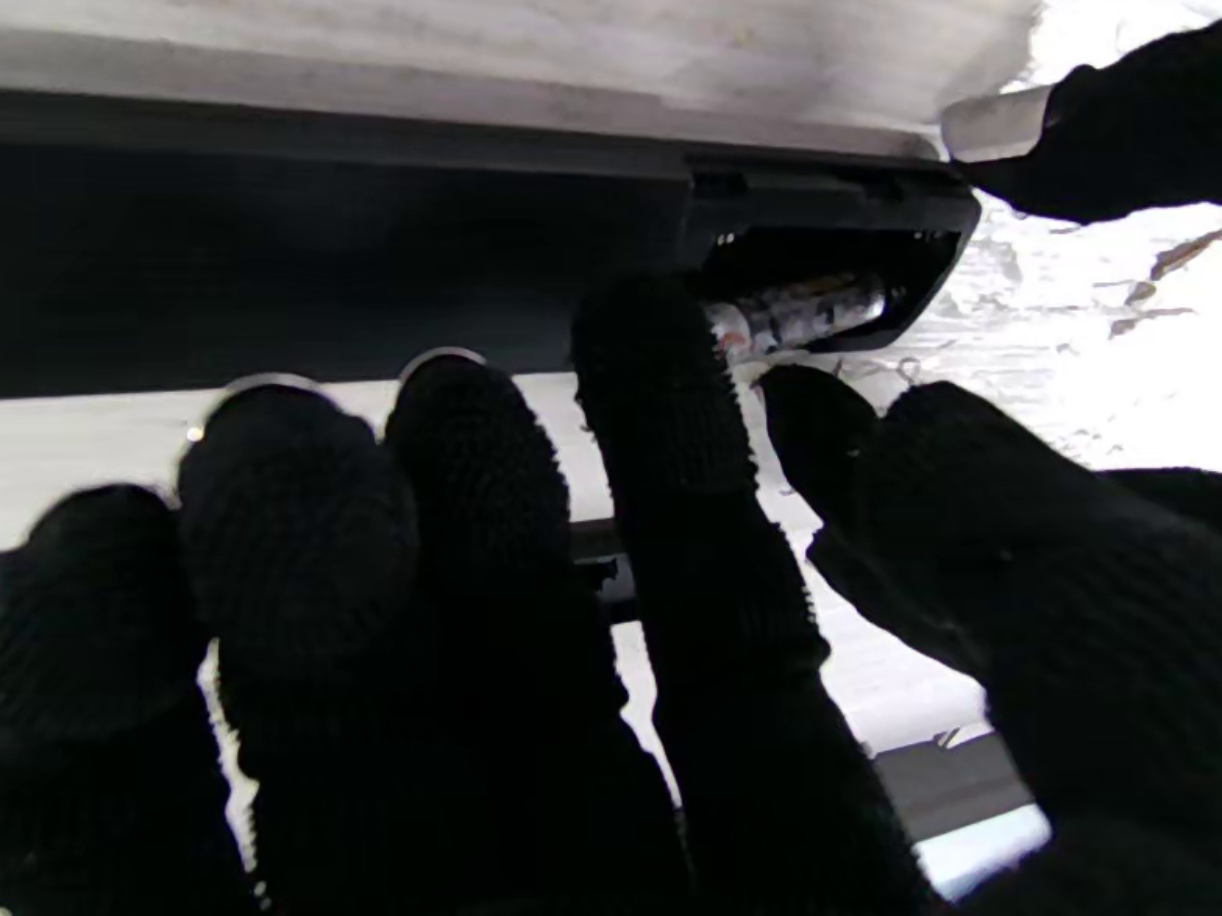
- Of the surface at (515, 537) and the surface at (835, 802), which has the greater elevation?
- the surface at (835, 802)
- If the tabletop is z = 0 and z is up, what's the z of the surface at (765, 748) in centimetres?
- 7.3 centimetres
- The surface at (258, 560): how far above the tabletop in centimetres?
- 5.5 centimetres
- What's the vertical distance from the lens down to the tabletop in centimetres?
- 9.5 centimetres
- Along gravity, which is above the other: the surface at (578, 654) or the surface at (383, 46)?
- the surface at (578, 654)
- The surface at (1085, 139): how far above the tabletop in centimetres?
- 2.5 centimetres
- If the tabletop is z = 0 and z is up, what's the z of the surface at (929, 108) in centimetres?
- 0.0 centimetres
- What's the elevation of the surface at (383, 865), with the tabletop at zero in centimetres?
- 7.5 centimetres
